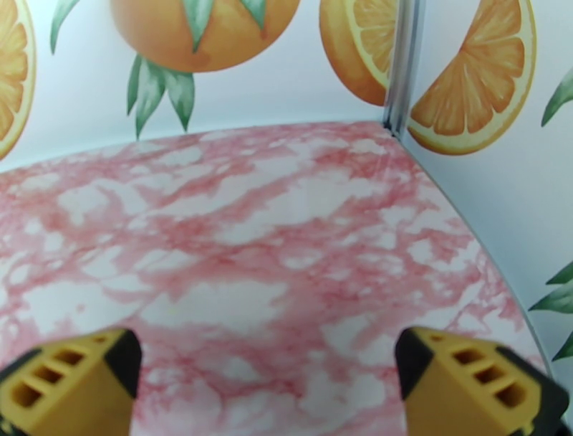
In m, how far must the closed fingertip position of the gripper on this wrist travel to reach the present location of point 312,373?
0.103

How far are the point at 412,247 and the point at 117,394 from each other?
0.837ft

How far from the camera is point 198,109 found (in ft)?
1.377

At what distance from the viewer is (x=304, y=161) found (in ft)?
1.159

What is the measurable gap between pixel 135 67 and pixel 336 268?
370 mm

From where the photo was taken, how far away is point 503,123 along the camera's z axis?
0.808ft

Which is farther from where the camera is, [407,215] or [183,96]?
[183,96]

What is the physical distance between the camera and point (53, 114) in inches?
14.18

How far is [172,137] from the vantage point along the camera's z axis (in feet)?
1.310

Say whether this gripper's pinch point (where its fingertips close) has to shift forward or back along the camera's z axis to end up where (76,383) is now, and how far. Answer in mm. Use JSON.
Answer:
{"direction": "back", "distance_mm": 37}

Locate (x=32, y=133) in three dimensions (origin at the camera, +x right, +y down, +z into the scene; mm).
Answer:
(-402, -124, 366)

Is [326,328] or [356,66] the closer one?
[326,328]

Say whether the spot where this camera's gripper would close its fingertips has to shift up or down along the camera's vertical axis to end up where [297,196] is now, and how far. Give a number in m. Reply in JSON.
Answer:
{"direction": "up", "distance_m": 0.060}

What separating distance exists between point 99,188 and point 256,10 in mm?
308

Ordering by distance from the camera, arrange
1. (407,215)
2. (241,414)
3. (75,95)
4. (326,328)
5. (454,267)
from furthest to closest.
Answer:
(75,95)
(407,215)
(454,267)
(326,328)
(241,414)

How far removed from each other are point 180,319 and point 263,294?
0.212 feet

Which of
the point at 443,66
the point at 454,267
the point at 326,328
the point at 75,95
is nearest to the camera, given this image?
the point at 326,328

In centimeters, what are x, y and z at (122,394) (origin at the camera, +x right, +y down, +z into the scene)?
(-4.9, 6.1, 7.4)

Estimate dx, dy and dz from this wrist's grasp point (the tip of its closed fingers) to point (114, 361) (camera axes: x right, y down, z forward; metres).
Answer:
(-0.051, -0.001, -0.016)

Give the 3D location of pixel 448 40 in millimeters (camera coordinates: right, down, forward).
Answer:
(243, -228, 302)

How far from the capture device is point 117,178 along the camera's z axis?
330 millimetres

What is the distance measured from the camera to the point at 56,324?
18.3 cm

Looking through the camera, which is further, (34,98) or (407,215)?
(34,98)

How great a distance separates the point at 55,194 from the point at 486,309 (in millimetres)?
489

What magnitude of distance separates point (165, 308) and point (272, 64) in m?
0.350

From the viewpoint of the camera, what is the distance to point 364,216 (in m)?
0.282

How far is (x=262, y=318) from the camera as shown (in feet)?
0.669
